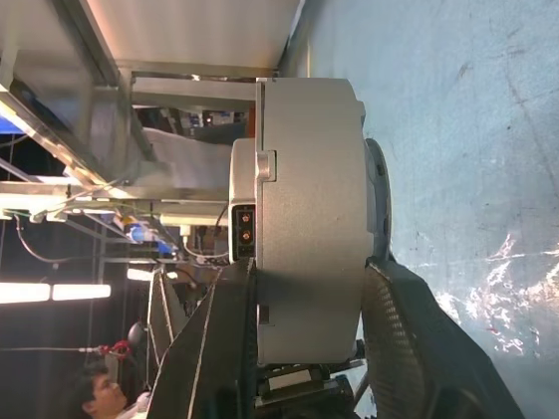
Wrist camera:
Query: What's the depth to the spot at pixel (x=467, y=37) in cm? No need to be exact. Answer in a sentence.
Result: Relative to the camera, the spot at pixel (x=467, y=37) sits at a depth of 24 centimeters.
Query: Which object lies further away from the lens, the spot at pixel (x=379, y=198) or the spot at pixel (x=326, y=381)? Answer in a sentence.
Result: Measured from the camera, the farther of the spot at pixel (x=379, y=198) and the spot at pixel (x=326, y=381) is the spot at pixel (x=326, y=381).
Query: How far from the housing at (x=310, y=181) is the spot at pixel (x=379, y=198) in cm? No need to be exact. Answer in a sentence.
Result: The spot at pixel (x=379, y=198) and the housing at (x=310, y=181) are 2 centimeters apart.
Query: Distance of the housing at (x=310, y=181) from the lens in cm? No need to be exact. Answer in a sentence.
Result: Judging by eye, the housing at (x=310, y=181) is 9 centimeters from the camera.
